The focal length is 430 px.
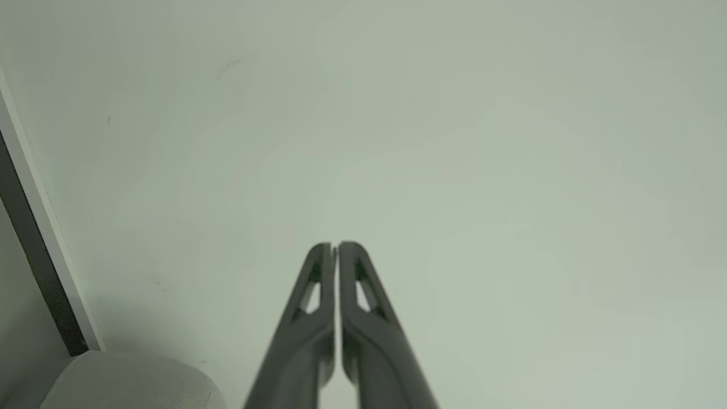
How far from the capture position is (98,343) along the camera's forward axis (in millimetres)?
766

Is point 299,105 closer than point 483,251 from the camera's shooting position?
Yes

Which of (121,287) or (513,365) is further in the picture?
(513,365)

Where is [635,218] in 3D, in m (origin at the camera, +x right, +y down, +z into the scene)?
(0.416, 0.022, 0.691)

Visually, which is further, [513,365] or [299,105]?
[513,365]

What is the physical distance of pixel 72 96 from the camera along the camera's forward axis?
0.547 meters

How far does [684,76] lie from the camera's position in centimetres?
58.7

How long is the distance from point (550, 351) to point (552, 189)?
352 mm

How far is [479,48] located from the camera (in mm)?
560

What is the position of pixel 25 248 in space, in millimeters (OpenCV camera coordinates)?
(-556, 71, 650)

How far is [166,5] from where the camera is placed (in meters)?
0.504

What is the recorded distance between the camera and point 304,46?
542 mm

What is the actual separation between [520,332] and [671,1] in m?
0.553

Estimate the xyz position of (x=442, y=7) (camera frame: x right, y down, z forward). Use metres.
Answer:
(0.093, -0.237, 0.534)

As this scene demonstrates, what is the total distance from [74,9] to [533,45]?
1.862 feet

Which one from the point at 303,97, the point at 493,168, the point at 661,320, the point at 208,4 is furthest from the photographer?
the point at 661,320

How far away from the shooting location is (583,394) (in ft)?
2.952

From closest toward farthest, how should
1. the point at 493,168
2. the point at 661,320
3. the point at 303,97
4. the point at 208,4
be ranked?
the point at 208,4
the point at 303,97
the point at 493,168
the point at 661,320

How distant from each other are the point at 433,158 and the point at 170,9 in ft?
1.289

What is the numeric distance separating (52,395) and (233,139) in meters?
0.450

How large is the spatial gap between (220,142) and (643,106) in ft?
1.889

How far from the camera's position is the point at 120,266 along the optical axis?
68.8 centimetres

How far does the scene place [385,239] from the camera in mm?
692
